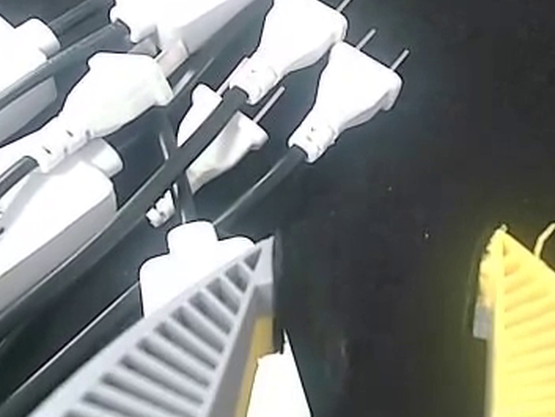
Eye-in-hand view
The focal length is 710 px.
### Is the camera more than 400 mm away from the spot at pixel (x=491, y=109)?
No.

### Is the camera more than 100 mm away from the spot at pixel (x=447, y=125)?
Yes.

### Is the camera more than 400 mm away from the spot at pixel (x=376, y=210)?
No.

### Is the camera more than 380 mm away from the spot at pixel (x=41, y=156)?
No.

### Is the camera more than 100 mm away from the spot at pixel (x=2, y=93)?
Yes.

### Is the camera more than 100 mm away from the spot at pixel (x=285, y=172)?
Yes.

